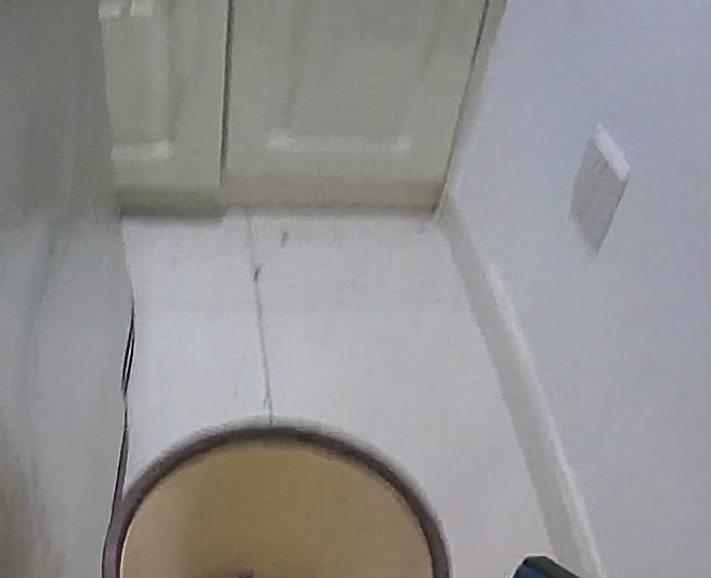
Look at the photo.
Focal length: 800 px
### So how far away from us is the spot at pixel (620, 145) in this picture?
A) 22.1 in
B) 31.8 in
C) 45.7 in
B)

### So how far away from us is the spot at pixel (524, 528) in this picture?
A) 19.2 in
B) 10.3 in
C) 35.9 in
C)

### So how far away from us is the spot at pixel (241, 59) in this picture?
A) 186.8 in
B) 19.6 in
C) 41.6 in
D) 88.1 in
C)

### So how far away from us is the spot at pixel (608, 428) in this picture?
A) 32.5 in
B) 15.2 in
A)

### So how far away from us is the spot at pixel (589, 550) in this picture?
A) 32.6 in
B) 18.9 in
A)

### So how far away from us is the spot at pixel (256, 240) in this picture?
A) 83.0 in
B) 47.6 in
C) 15.7 in
D) 27.3 in
B)

### How far into the scene is the spot at pixel (118, 361), counting from the camera?
A) 35.0 in
B) 73.9 in
C) 16.6 in
A)

### How distant is the spot at pixel (620, 145) from the spot at pixel (118, 361)?
A) 99.3 in
B) 48.6 in
C) 11.6 in
D) 23.8 in
D)

